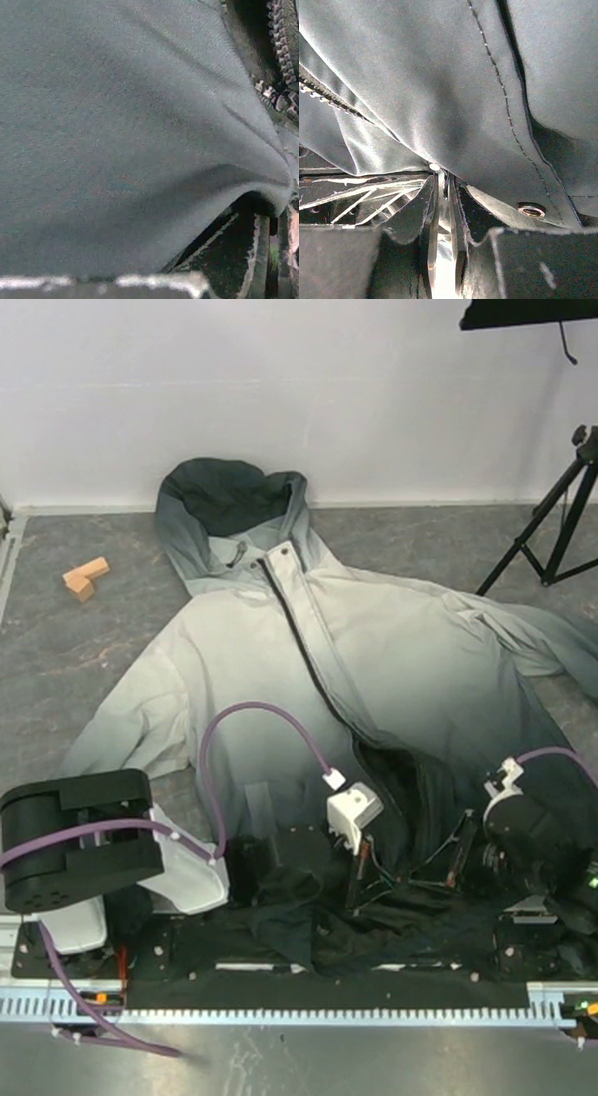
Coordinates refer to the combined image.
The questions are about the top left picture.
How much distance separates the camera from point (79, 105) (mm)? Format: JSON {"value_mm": 140}
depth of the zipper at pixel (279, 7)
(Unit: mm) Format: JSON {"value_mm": 148}
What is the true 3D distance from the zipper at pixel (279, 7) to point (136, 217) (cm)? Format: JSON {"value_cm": 7.8}
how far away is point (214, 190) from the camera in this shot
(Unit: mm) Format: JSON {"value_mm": 137}
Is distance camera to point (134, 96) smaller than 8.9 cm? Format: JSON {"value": false}
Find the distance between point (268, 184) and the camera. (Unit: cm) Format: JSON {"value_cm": 14.0}
